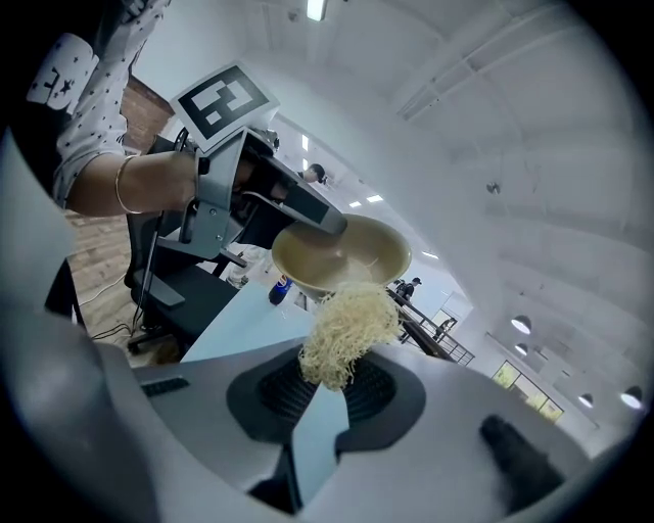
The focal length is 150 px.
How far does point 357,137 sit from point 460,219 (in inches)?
104.99

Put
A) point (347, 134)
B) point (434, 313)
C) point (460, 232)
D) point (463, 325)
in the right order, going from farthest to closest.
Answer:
1. point (434, 313)
2. point (463, 325)
3. point (460, 232)
4. point (347, 134)

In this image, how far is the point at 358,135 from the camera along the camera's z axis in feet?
6.92

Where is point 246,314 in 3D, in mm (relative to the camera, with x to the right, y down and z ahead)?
(-292, 179, 491)

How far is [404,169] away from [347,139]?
110.1 centimetres

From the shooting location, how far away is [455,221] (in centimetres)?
269.4

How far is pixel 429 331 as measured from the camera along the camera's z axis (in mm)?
4100

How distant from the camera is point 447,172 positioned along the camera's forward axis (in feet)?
7.52

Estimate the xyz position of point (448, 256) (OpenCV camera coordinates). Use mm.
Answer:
(2702, -149, 3032)

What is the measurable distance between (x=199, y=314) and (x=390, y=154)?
316.3 centimetres

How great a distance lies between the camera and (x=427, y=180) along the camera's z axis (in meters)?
2.39

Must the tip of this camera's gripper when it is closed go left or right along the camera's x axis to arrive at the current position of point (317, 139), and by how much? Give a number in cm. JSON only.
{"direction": "left", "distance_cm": 20.0}

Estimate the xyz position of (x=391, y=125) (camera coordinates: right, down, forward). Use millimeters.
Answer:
(1059, -2367, 2009)

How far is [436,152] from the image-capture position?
2.15 meters

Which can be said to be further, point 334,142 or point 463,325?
point 463,325

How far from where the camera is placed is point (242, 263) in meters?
0.94

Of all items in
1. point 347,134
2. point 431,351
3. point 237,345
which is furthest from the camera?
point 347,134

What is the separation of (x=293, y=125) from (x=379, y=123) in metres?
1.44

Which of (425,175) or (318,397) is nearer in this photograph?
(318,397)

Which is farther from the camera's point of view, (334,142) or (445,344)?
(445,344)

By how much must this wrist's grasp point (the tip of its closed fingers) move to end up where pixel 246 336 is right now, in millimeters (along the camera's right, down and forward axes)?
(-246, 170, 305)

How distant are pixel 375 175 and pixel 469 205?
7.341ft

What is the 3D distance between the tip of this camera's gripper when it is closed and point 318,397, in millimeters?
440

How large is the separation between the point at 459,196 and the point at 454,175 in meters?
0.46

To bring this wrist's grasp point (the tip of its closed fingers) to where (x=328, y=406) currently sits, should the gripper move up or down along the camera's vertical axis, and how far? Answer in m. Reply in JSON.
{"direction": "down", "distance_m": 0.374}

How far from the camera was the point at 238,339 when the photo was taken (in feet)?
1.26

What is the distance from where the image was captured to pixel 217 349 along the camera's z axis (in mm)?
314
